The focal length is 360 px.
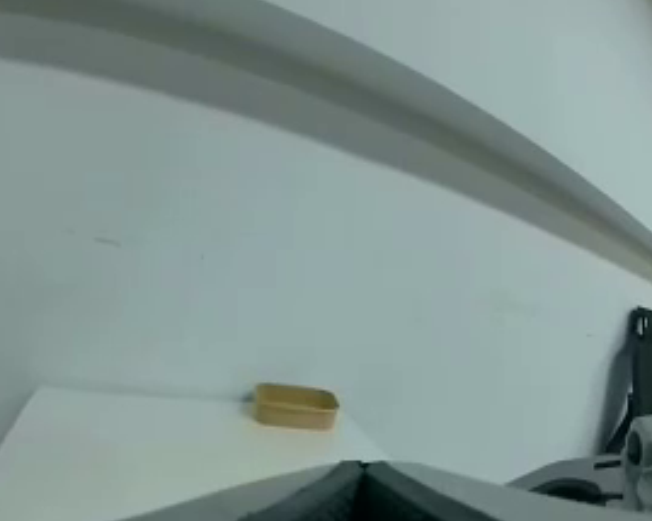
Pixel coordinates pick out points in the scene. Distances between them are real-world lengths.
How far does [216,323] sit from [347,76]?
60.2cm

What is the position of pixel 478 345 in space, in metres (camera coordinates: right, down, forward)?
(0.460, 0.255, 1.027)

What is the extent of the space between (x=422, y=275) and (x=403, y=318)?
0.408 ft

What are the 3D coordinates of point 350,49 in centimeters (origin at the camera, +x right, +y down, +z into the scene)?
(4.2, -41.3, 66.6)

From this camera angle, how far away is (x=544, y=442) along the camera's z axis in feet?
4.14

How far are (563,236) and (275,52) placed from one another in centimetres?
112.7

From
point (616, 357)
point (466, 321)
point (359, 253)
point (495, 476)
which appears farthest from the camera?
point (616, 357)

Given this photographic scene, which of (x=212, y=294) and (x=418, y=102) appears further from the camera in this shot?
(x=418, y=102)

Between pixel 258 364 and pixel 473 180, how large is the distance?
2.466 ft

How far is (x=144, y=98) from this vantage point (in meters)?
0.64

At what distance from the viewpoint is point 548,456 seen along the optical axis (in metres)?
1.29

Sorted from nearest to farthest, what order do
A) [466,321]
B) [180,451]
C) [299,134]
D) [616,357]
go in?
[180,451] < [299,134] < [466,321] < [616,357]

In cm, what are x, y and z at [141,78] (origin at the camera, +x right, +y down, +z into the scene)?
(-35.3, -34.8, 63.4)

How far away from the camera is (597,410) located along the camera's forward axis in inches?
57.15

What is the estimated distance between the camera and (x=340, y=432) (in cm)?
68.2

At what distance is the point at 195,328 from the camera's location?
27.80 inches

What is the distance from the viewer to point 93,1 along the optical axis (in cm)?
57.4

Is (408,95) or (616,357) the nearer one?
(408,95)

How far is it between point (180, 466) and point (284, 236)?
0.47 m

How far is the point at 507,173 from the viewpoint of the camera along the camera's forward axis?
1.03 m

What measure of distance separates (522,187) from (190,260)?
98.8 cm

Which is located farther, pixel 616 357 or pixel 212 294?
pixel 616 357

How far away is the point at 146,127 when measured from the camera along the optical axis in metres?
0.65
